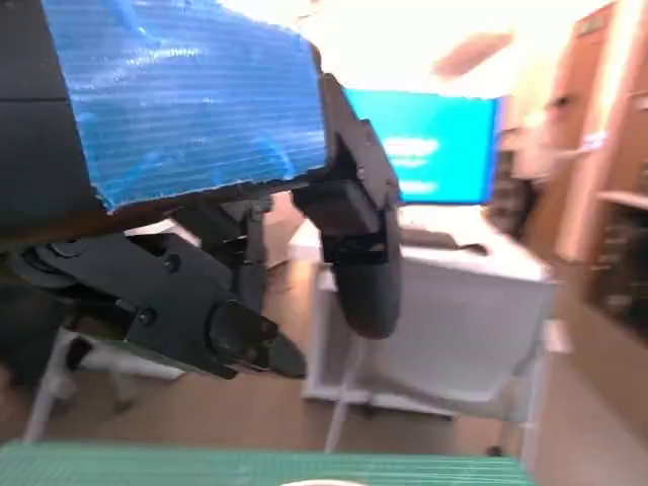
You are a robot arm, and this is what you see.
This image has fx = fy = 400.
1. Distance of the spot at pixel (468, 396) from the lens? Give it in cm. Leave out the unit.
101
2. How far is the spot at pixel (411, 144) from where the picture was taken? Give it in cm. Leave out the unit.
118
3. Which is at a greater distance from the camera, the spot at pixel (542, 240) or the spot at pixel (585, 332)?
spot at pixel (542, 240)
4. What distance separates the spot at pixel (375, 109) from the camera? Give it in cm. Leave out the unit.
115
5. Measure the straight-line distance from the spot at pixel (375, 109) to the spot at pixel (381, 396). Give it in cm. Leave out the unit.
108
